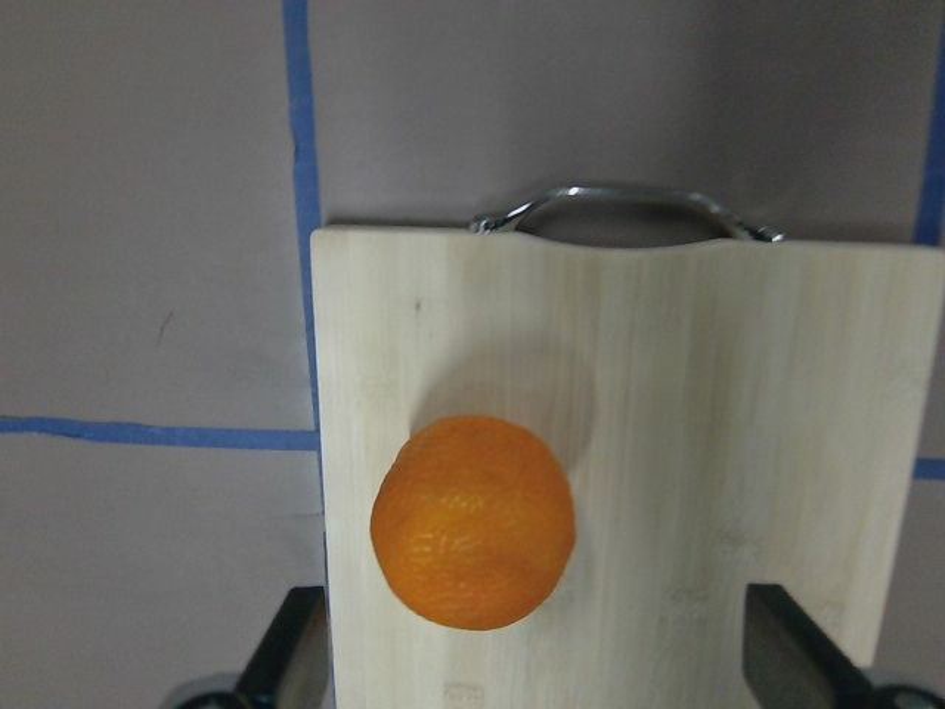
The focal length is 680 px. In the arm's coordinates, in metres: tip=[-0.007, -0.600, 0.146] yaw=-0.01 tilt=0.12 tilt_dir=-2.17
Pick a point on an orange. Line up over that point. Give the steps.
Orange: pixel (473, 520)
Spot straight below the gripper: (528, 482)
Offset right in the picture ≈ -0.018 m
Offset up in the picture ≈ -0.008 m
Picture right, in the arm's axes = (cos(yaw), sin(yaw)) = (cos(-0.01), sin(-0.01)) = (1.000, -0.010)
Picture up, in the arm's axes = (-sin(yaw), cos(yaw)) = (0.010, 1.000)
Move = offset right × picture right + offset up × picture up = -0.018 × (1.000, -0.010) + (-0.008) × (0.010, 1.000) = (-0.018, -0.008) m
Goal = tip + move = (-0.007, -0.600) + (-0.018, -0.008) = (-0.025, -0.608) m
Length of the move = √((-0.018)² + (-0.008)²) = 0.01970 m
Already lined up (within 0.02 m)? 0.01970 < 0.02, so yes
